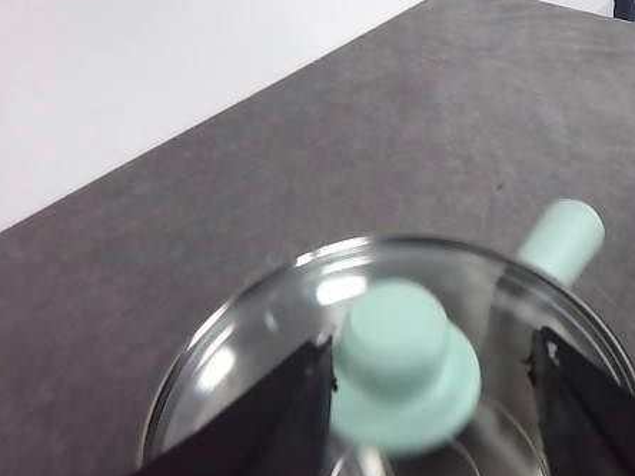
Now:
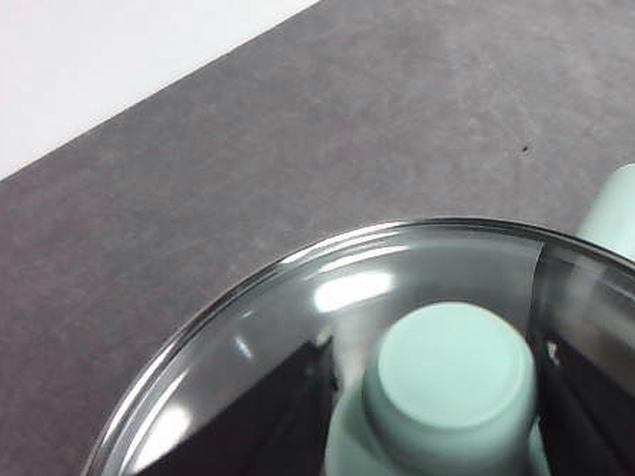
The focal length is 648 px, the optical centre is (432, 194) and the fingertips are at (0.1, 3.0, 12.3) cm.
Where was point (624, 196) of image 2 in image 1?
[553, 226]
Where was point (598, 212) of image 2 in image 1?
[533, 238]
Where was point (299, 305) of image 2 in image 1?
[305, 298]
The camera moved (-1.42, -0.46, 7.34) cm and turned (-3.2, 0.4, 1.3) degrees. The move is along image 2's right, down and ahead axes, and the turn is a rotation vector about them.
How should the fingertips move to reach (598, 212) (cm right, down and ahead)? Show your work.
Same point in image 1: (533, 238)
Lens distortion: small
With the camera's turn undone = (533, 238) rotated by (3.2, -0.4, -1.3) degrees = (529, 199)
Parallax in x = 529 − 598 = -69 px
Pixels from centre = 529 − 432 = 97 px
Depth = (focal length × move right − pixels from centre × move ahead) ÷ parallax = (648 × (-1.42) − 97 × 7.34) ÷ (-69) = (-920.16 − 711.98) ÷ (-69) = -1632.14 ÷ (-69) = 23.7 cm
Right of the camera = (x − centre x) × depth ÷ focal length = (598 − 432) × 23.7 ÷ 648 = 6.1 cm
Down from the camera = (y − centre y) × depth ÷ focal length = (212 − 194) × 23.7 ÷ 648 = 0.7 cm
Offset = (right, down, depth) − fingertips = (6.1, 0.7, 23.7) − (0.1, 3.0, 12.3) = (6.0, -2.3, 11.4) cm
Between the fingers? no
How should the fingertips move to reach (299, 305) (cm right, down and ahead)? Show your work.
Same point in image 1: (305, 298)
Lens distortion: small
With the camera's turn undone = (305, 298) rotated by (3.2, -0.4, -1.3) degrees = (303, 264)
Parallax in y = 264 − 305 = -41 px
Pixels from centre = 264 − 194 = 70 px
Depth = (focal length × move down − pixels from centre × move ahead) ÷ parallax = (648 × (-0.46) − 70 × 7.34) ÷ (-41) = (-298.08 − 513.8) ÷ (-41) = -811.88 ÷ (-41) = 19.8 cm
Right of the camera = (x − centre x) × depth ÷ focal length = (299 − 432) × 19.8 ÷ 648 = -4.1 cm
Down from the camera = (y − centre y) × depth ÷ focal length = (305 − 194) × 19.8 ÷ 648 = 3.4 cm
Offset = (right, down, depth) − fingertips = (-4.1, 3.4, 19.8) − (0.1, 3.0, 12.3) = (-4.2, 0.4, 7.5) cm
Between the fingers? no
